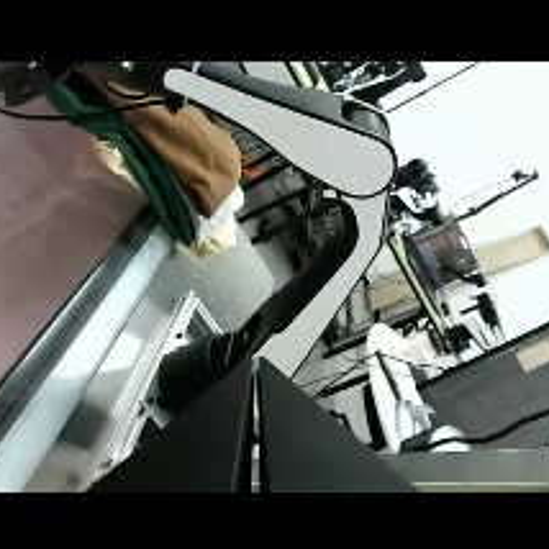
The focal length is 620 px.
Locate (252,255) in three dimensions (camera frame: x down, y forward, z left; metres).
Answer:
(-0.038, 1.210, 0.043)

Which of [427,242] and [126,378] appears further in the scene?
[427,242]

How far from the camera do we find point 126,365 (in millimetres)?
696

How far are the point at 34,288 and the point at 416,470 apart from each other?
425mm

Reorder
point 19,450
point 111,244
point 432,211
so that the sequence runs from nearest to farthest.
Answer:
point 19,450 < point 111,244 < point 432,211

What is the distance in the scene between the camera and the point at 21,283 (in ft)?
1.981

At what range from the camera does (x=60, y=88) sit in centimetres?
75.9

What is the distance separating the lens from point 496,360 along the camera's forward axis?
1.492m

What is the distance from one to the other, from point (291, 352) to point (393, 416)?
3.318 ft

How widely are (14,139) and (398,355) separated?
4.652 feet

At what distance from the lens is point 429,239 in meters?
3.050

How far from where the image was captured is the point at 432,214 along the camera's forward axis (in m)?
2.545

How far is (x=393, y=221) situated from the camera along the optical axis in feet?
9.258

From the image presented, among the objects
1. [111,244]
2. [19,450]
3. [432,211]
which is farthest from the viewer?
[432,211]

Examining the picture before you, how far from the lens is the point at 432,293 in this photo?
3.119 metres

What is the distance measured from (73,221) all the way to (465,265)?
267.9 centimetres

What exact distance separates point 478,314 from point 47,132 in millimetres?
2715

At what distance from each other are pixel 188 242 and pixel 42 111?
288 millimetres

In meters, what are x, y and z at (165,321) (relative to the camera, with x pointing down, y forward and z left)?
(0.063, 0.808, 0.144)

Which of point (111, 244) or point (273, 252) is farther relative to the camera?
point (273, 252)

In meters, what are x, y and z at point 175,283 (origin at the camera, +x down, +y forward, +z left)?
(0.013, 0.882, 0.142)

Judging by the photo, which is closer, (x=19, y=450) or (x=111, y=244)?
(x=19, y=450)

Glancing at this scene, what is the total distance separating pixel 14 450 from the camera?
50.5cm
